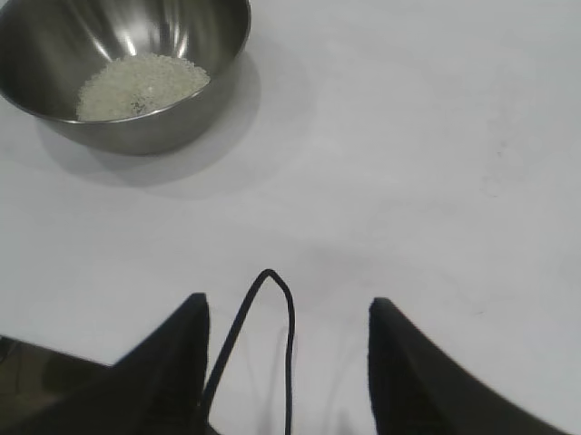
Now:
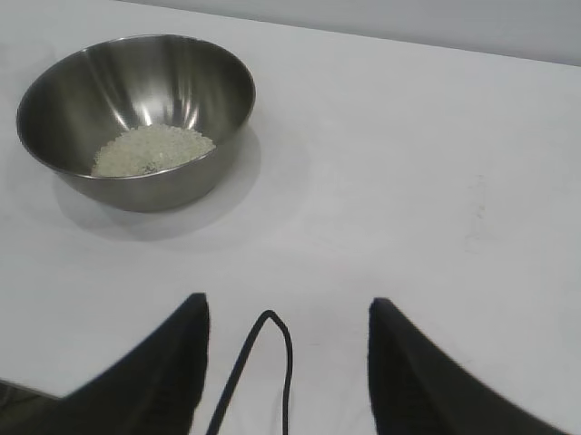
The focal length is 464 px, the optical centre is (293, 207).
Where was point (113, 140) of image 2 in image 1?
[98, 72]
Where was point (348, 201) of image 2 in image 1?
[356, 138]
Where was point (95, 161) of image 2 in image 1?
[80, 98]
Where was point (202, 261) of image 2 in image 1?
[201, 208]
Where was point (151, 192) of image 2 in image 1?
[139, 136]
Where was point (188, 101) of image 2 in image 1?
[176, 25]
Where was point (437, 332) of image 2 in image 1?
[449, 279]
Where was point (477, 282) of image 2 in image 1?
[495, 225]
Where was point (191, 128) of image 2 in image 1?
[181, 56]
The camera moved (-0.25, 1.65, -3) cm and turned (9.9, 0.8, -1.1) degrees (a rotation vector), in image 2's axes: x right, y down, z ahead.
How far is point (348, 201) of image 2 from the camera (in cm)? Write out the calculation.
Match in image 1: (356, 138)
Lens distortion: small
Corrected for the turn = (356, 138) rotated by (-9.9, -0.8, 1.1) degrees = (349, 220)
Parallax in y = 220 - 201 = 19 px
Pixels from centre = 220 - 207 = 13 px
Depth = (focal length · move down - pixels from centre · move ahead) / parallax = (464 · 1.65 - 13 · (-3)) / 19 = (765.6 - (-39)) / 19 = 804.6 / 19 = 42.3 cm
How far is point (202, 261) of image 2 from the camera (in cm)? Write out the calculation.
Match in image 1: (201, 208)
Lens distortion: small
Corrected for the turn = (201, 208) rotated by (-9.9, -0.8, 1.1) degrees = (192, 287)
Parallax in y = 287 - 261 = 26 px
Pixels from centre = 287 - 207 = 80 px
Depth = (focal length · move down - pixels from centre · move ahead) / parallax = (464 · 1.65 - 80 · (-3)) / 26 = (765.6 - (-240)) / 26 = 1005.6 / 26 = 38.7 cm
